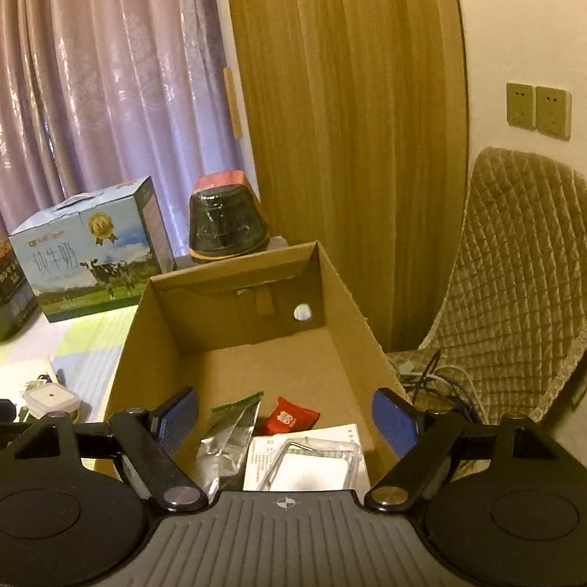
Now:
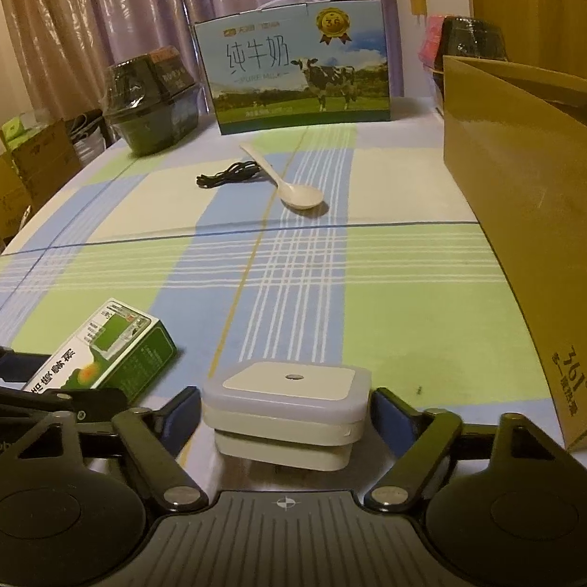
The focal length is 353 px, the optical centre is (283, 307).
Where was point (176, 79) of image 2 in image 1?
[11, 274]
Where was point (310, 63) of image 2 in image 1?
[93, 263]
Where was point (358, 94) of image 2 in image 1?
[135, 282]
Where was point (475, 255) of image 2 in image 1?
hidden
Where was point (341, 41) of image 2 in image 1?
[110, 241]
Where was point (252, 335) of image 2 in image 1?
hidden
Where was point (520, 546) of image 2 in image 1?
on the gripper
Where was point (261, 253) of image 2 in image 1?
hidden
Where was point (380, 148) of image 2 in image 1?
hidden
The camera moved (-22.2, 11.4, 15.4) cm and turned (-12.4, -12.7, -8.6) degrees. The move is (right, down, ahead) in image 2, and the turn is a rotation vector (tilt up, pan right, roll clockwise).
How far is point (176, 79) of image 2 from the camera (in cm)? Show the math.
In image 1: (11, 274)
Lens distortion: too large to triangulate
Estimated depth ≈ 48.9 cm
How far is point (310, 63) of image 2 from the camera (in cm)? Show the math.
In image 1: (93, 263)
Lens distortion: too large to triangulate
Estimated depth ≈ 42.0 cm
